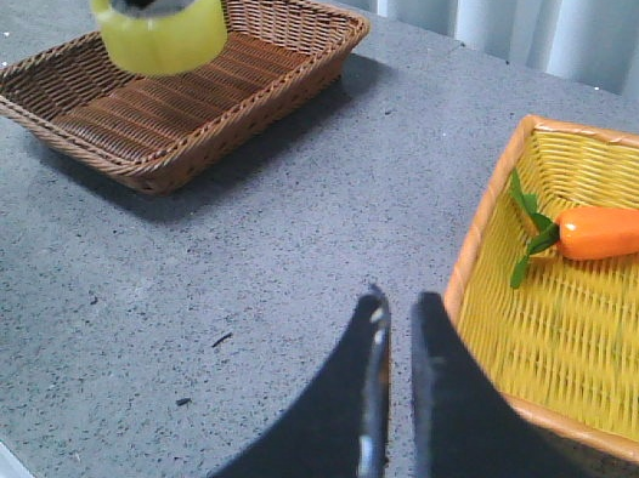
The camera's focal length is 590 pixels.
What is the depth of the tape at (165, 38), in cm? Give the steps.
Real span ≈ 11.1 cm
Opposite edges: (103, 40), (221, 2)
Apparent span = sqrt((221 - 103)^2 + (40 - 2)^2) = 124 px
Distance = focal length * real span / apparent span = 590 * 11.1 / 124 = 52.8 cm
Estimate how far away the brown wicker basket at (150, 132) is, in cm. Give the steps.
Real span ≈ 34.1 cm
Opposite edges: (49, 144), (365, 18)
Apparent span = sqrt((365 - 49)^2 + (144 - 18)^2) = 340 px
Distance = focal length * real span / apparent span = 590 * 34.1 / 340 = 59.2 cm
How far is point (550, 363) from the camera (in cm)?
40.1
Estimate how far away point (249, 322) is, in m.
0.433
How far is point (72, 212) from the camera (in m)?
0.520
